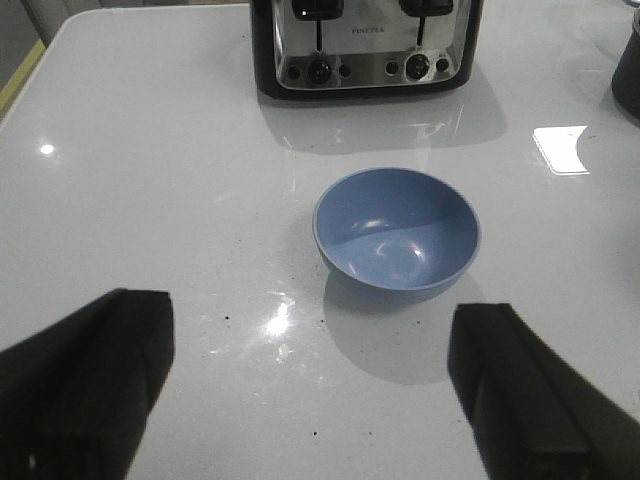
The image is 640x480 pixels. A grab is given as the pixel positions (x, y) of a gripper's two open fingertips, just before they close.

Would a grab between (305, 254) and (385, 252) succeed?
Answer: Yes

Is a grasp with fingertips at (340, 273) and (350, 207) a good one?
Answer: No

